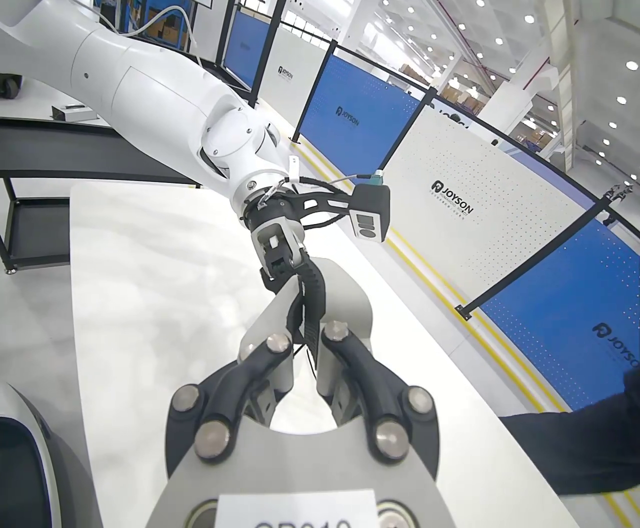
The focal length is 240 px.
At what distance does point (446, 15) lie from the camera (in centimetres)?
426.8

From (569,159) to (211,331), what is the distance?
6.589 metres

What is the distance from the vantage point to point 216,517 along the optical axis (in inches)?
1.74

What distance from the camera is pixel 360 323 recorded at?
9.3 cm

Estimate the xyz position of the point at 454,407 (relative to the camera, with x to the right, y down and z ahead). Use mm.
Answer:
(256, 263, 417)

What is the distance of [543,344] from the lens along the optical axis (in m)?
1.450

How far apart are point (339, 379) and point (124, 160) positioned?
863 mm

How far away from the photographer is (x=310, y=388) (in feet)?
1.093

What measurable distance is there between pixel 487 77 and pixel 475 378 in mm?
6167

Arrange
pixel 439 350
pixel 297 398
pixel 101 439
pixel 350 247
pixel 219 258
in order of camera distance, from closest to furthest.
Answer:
pixel 101 439, pixel 297 398, pixel 219 258, pixel 439 350, pixel 350 247

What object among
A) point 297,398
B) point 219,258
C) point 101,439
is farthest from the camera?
point 219,258

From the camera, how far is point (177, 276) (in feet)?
1.188

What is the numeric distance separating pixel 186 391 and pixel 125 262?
35.5cm

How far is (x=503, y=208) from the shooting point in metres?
1.348

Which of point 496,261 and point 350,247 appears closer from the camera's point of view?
point 350,247

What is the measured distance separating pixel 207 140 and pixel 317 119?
2.054 meters

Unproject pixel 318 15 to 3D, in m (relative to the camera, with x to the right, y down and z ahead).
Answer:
(0.146, -4.088, 3.798)

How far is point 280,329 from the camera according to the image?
91mm

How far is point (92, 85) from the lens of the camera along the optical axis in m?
0.219

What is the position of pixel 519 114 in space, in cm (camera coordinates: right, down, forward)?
(363.1, -251.9, 387.8)

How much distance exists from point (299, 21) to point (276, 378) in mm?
5549

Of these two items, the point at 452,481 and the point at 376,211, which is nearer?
the point at 376,211

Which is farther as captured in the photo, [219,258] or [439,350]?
[439,350]
